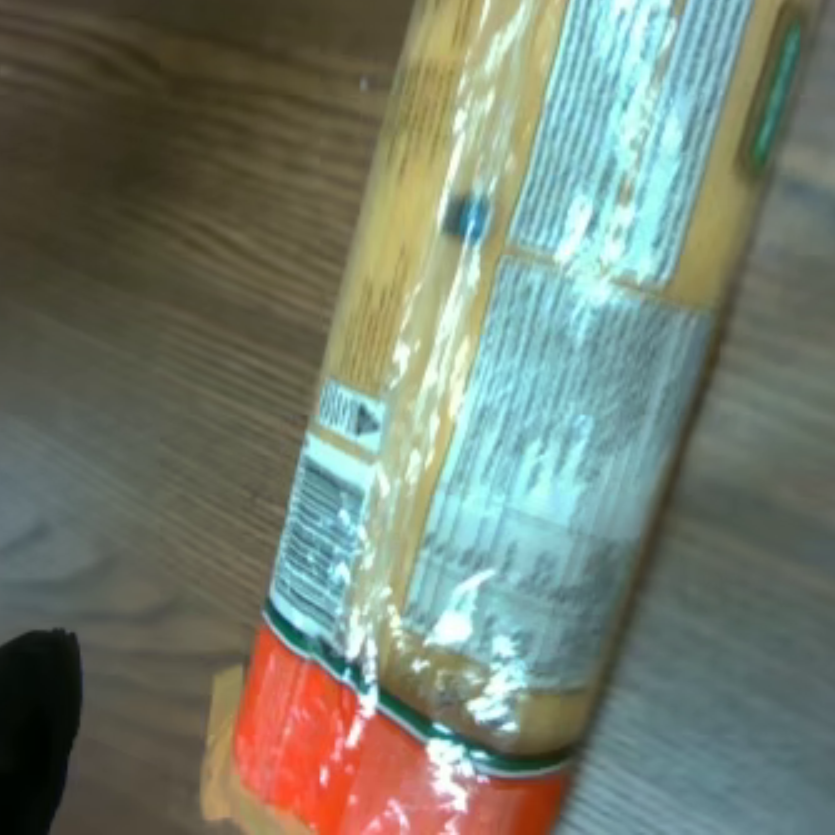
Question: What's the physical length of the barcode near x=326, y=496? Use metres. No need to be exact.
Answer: 0.04 m

